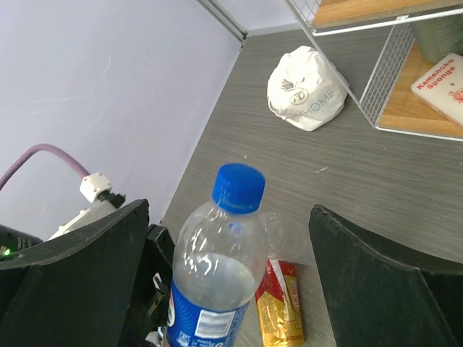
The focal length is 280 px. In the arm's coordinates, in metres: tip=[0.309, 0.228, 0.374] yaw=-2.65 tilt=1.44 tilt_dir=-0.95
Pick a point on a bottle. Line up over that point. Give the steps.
Bottle: at (221, 253)
Going straight down, the gripper lands at: (245, 215)
Gap right in the image ~ -0.031 m
Gap up in the image ~ -0.014 m
Image right, in the arm's axes = (cos(yaw), sin(yaw)) = (cos(-2.65), sin(-2.65)) = (-0.882, -0.472)
Image up, in the arm's axes = (-sin(yaw), cos(yaw)) = (0.472, -0.882)
Move = gap right * image right + gap up * image up = -0.031 * (-0.882, -0.472) + (-0.014) * (0.472, -0.882) = (0.021, 0.027) m
New position = tip + move = (0.309, 0.228) + (0.021, 0.027) = (0.330, 0.255) m
Length of the move = sqrt(0.021**2 + 0.027**2) = 0.034 m
Already lined up (within 0.02 m)? 0.034 >= 0.02, so no
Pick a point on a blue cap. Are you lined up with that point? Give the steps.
Blue cap: at (240, 184)
Going straight down, the gripper lands at: (245, 215)
Gap right in the image ~ 0.005 m
Gap up in the image ~ 0.013 m
Image right, in the arm's axes = (cos(yaw), sin(yaw)) = (cos(-2.65), sin(-2.65)) = (-0.882, -0.472)
Image up, in the arm's axes = (-sin(yaw), cos(yaw)) = (0.472, -0.882)
Move = gap right * image right + gap up * image up = 0.005 * (-0.882, -0.472) + 0.013 * (0.472, -0.882) = (0.002, -0.014) m
New position = tip + move = (0.309, 0.228) + (0.002, -0.014) = (0.311, 0.214) m
Length of the move = sqrt(0.002**2 + (-0.014)**2) = 0.014 m
Lined up (within 0.02 m)? 0.014 < 0.02, so yes
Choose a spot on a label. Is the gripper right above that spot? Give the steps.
Label: at (193, 325)
Going straight down, the gripper lands at: (245, 215)
Gap right in the image ~ -0.082 m
Gap up in the image ~ -0.054 m
Image right, in the arm's axes = (cos(yaw), sin(yaw)) = (cos(-2.65), sin(-2.65)) = (-0.882, -0.472)
Image up, in the arm's axes = (-sin(yaw), cos(yaw)) = (0.472, -0.882)
Move = gap right * image right + gap up * image up = -0.082 * (-0.882, -0.472) + (-0.054) * (0.472, -0.882) = (0.047, 0.086) m
New position = tip + move = (0.309, 0.228) + (0.047, 0.086) = (0.356, 0.314) m
Length of the move = sqrt(0.047**2 + 0.086**2) = 0.098 m
Lined up (within 0.02 m)? 0.098 >= 0.02, so no
